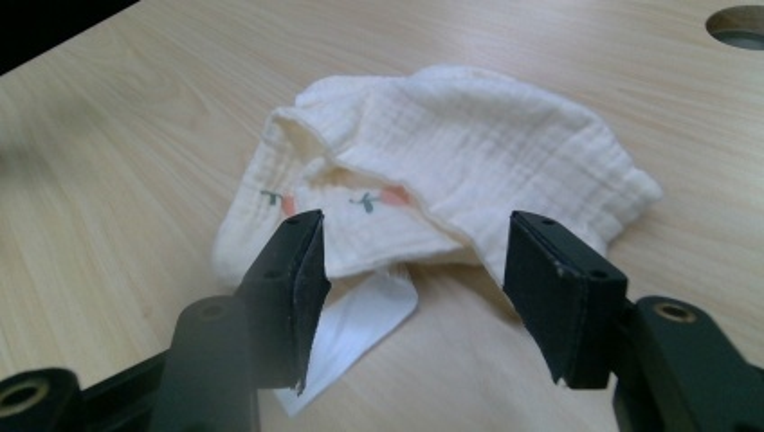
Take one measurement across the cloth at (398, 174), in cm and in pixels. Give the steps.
True span ~ 19.3 cm
Edge pixels: (243, 176), (645, 173)
Span in pixels = sqrt((645 - 243)**2 + (176 - 173)**2) = 402 px
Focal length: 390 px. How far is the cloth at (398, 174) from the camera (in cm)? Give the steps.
Depth = focal length * true span / span in pixels = 390 * 19.3 / 402 = 18.7 cm
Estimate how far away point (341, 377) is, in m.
0.16
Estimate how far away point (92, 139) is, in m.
0.31
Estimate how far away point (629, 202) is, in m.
0.17
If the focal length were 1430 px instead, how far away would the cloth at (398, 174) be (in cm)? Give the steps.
Depth = focal length * true span / span in pixels = 1430 * 19.3 / 402 = 68.7 cm
